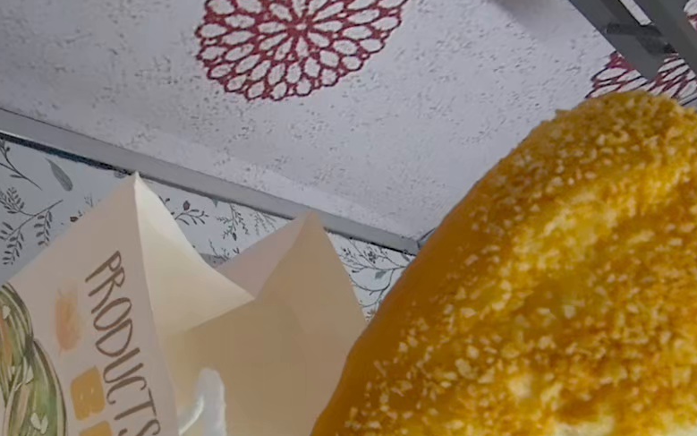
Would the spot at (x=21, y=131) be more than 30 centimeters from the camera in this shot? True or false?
True.
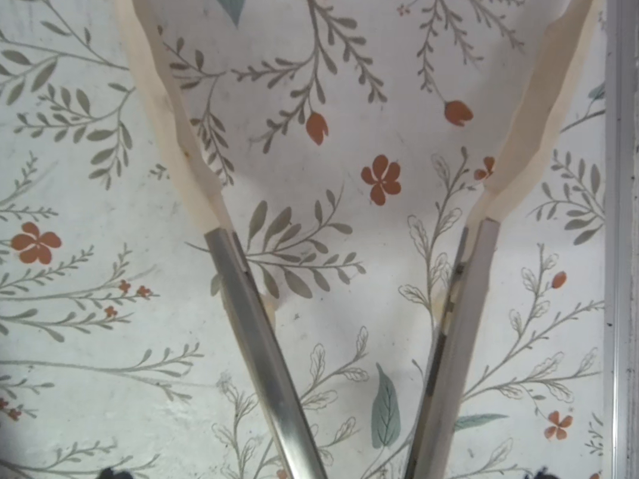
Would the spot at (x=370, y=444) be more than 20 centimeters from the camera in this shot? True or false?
False.
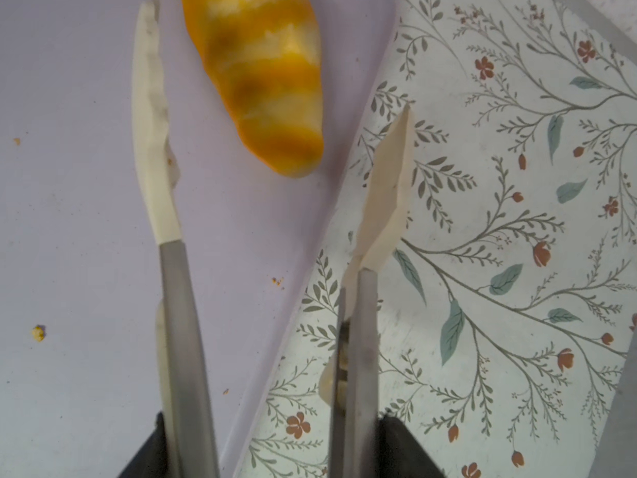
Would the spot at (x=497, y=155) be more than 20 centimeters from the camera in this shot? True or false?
True.
